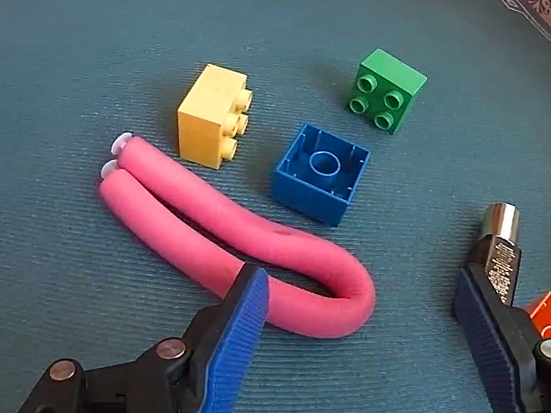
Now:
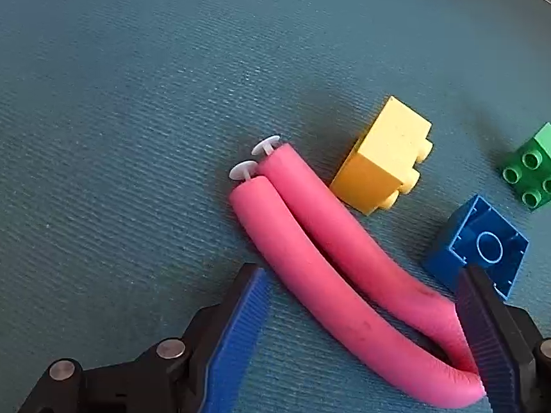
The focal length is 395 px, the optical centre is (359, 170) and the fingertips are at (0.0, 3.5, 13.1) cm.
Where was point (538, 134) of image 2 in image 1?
[366, 60]
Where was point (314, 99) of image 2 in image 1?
[167, 92]
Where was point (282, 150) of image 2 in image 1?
[133, 142]
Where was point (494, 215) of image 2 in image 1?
[328, 136]
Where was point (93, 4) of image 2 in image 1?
out of view
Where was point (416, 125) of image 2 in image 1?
[231, 79]
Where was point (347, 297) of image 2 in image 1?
[208, 250]
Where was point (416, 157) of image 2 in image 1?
[232, 104]
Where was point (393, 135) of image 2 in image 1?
[210, 92]
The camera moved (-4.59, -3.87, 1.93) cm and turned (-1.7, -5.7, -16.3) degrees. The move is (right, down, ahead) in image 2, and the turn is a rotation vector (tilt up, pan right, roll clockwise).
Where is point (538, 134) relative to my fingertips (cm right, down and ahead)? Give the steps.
Same point in image 1: (366, 60)
Lens distortion: too large to triangulate
Depth by eye ≈ 17.2 cm
Right of the camera ≈ 8.5 cm
Down from the camera ≈ -1.7 cm
Offset = (right, down, depth) − fingertips = (8.5, -1.7, 17.2) − (0.0, 3.5, 13.1) = (8.5, -5.2, 4.1) cm
Between the fingers? no
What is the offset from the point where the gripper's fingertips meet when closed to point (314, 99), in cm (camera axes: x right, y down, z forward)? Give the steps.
Same point in image 1: (167, 92)
Lens distortion: too large to triangulate
Depth by eye ≈ 17.4 cm
Right of the camera = (x − centre x) × depth ÷ focal length = (314 − 359) × 17.4 ÷ 395 = -2.0 cm
Down from the camera = (y − centre y) × depth ÷ focal length = (99 − 170) × 17.4 ÷ 395 = -3.1 cm
Offset = (right, down, depth) − fingertips = (-2.0, -3.1, 17.4) − (0.0, 3.5, 13.1) = (-2.0, -6.6, 4.3) cm
Between the fingers? no
